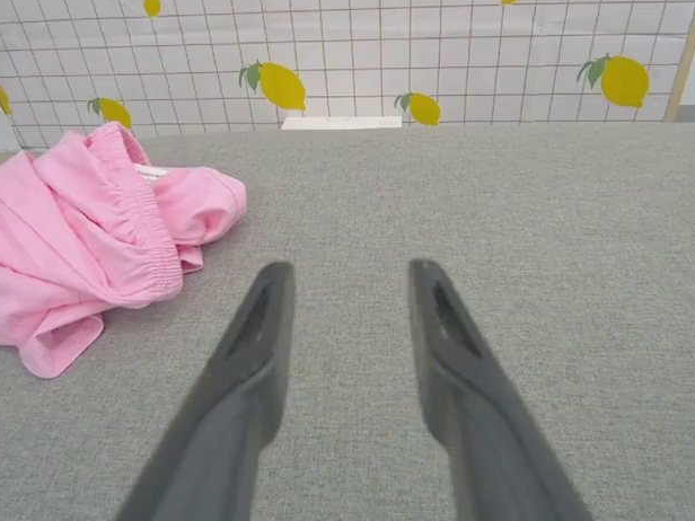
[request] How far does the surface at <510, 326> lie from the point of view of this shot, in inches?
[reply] About 11.4 inches
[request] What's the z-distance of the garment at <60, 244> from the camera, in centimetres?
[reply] About 29.2 centimetres
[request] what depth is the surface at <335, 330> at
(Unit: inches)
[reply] About 11.6 inches
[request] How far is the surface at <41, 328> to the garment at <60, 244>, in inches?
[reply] About 1.8 inches
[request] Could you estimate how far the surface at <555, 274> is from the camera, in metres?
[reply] About 0.315 metres
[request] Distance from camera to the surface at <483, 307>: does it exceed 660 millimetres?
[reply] No
